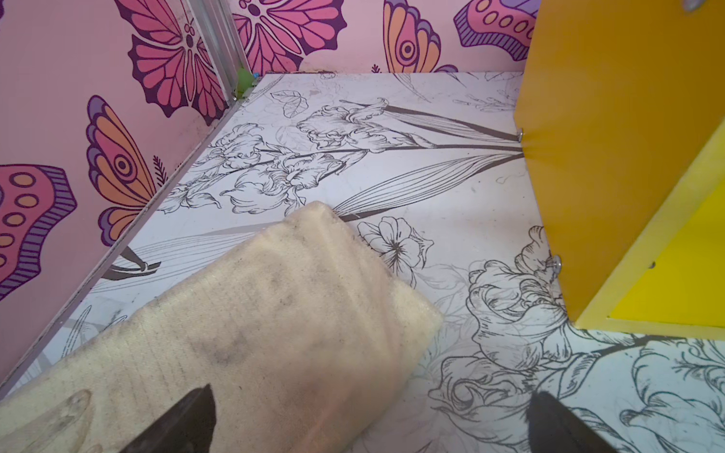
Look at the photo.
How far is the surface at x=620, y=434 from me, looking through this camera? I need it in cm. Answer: 14.2
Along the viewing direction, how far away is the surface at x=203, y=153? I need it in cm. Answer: 32.3
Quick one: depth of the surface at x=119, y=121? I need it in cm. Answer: 31.8
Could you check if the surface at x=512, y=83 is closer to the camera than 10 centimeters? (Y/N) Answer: N
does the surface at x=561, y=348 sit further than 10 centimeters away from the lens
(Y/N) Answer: Y
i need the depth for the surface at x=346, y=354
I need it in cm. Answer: 17.1
